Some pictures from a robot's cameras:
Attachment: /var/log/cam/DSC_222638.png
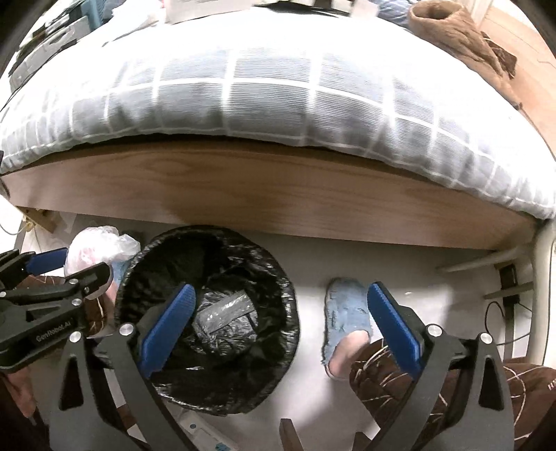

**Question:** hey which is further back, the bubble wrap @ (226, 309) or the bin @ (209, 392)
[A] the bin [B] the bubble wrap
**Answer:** [B]

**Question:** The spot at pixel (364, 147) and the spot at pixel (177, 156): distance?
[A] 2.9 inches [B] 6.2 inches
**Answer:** [B]

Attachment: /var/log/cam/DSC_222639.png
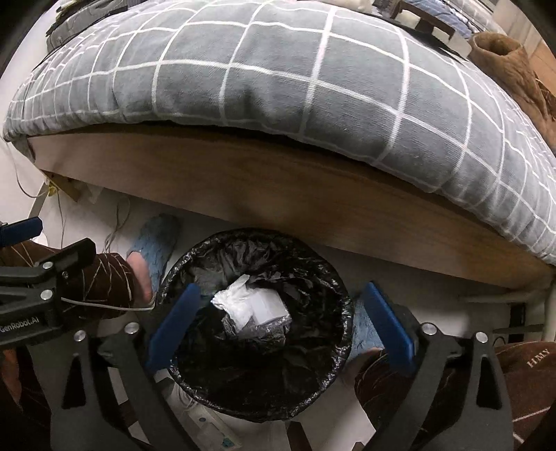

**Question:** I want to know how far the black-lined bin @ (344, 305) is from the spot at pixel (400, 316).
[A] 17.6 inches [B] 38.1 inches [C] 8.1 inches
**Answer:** [C]

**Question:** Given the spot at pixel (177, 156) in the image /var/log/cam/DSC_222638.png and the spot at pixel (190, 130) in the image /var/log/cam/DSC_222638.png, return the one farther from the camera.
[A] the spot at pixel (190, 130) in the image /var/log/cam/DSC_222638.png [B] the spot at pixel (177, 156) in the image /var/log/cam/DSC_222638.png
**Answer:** [B]

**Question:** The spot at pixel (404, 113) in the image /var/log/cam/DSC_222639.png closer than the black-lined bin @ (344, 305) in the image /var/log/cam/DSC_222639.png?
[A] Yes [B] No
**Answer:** [A]

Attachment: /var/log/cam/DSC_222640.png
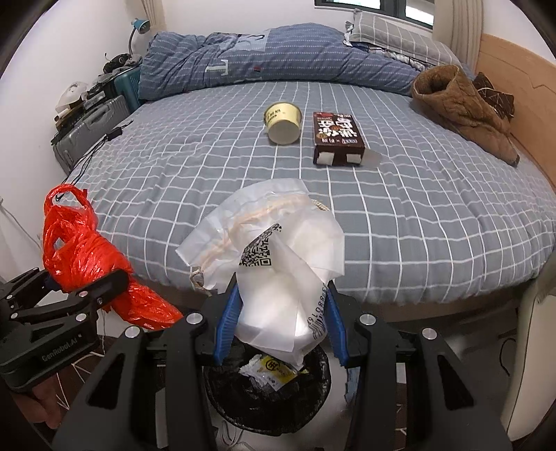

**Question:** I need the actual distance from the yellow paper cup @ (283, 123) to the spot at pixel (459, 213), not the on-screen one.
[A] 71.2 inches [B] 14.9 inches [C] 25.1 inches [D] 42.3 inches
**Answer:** [B]

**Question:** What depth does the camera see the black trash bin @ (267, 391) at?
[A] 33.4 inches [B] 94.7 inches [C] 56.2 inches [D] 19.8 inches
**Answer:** [D]

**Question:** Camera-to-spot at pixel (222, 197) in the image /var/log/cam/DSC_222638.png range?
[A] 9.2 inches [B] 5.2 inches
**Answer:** [A]

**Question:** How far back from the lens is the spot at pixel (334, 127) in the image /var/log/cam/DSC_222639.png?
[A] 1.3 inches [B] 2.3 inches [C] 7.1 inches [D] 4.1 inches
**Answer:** [D]

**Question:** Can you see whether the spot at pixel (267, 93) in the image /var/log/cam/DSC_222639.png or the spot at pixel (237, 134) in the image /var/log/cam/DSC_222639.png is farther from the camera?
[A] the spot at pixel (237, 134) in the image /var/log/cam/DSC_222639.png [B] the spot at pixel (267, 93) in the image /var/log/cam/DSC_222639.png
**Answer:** [A]

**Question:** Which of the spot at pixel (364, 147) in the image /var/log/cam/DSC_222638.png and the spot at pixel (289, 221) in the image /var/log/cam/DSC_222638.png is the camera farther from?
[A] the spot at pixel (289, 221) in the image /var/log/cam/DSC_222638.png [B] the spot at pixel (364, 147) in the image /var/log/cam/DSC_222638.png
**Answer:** [A]

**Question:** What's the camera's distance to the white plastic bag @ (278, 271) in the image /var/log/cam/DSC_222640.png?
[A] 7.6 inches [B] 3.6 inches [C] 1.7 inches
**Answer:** [B]

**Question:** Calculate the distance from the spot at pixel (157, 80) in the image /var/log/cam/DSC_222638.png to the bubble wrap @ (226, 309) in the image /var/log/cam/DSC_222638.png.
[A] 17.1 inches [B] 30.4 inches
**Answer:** [A]

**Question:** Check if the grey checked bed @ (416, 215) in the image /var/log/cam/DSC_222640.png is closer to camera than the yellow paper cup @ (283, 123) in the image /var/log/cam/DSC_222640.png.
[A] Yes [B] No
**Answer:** [A]

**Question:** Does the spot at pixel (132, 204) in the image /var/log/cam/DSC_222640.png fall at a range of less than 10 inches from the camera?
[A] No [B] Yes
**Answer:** [A]

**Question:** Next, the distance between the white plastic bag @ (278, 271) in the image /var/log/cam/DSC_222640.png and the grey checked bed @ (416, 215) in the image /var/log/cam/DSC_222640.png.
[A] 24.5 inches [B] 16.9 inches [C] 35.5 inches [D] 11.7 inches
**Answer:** [D]

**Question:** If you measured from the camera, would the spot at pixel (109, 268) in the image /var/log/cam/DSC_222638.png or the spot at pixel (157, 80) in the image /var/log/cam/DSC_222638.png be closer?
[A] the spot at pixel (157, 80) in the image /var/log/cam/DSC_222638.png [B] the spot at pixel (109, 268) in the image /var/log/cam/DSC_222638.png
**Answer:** [A]

